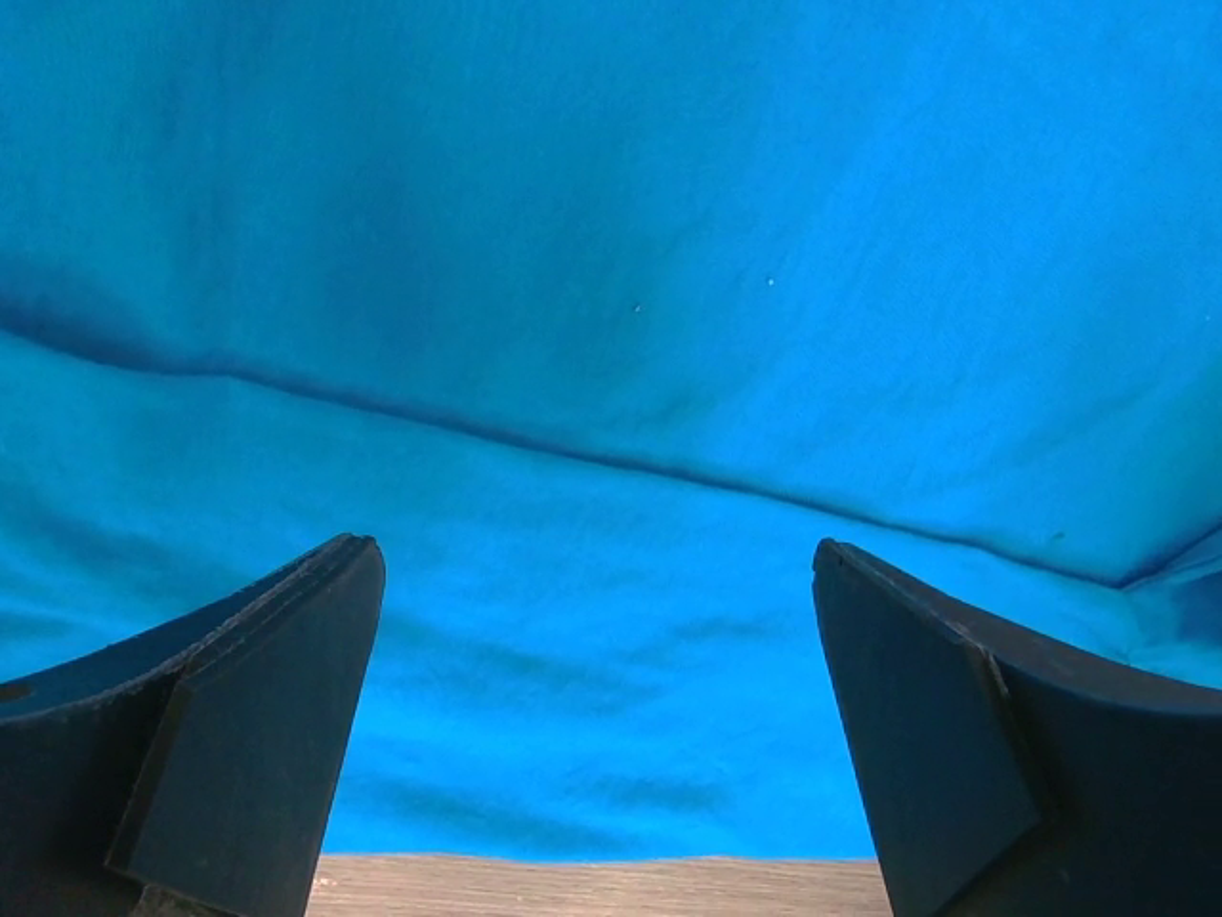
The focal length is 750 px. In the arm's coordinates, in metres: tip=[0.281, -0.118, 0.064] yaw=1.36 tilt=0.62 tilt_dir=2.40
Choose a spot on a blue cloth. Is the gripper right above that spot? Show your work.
Blue cloth: pixel (583, 300)
Going straight down, the gripper lands at: (531, 470)
Gap right in the image: about 0.014 m
Gap up in the image: about 0.042 m
Image right, in the arm's axes = (cos(yaw), sin(yaw)) = (cos(1.36), sin(1.36)) = (0.209, 0.978)
Image up, in the arm's axes = (-sin(yaw), cos(yaw)) = (-0.978, 0.209)
Move = gap right * image right + gap up * image up = 0.014 * (0.209, 0.978) + 0.042 * (-0.978, 0.209) = (-0.038, 0.022) m
Goal = tip + move = (0.281, -0.118) + (-0.038, 0.022) = (0.243, -0.096) m
Length of the move = sqrt((-0.038)^2 + 0.022^2) = 0.044 m
Lined up (within 0.02 m)? 0.044 >= 0.02, so no
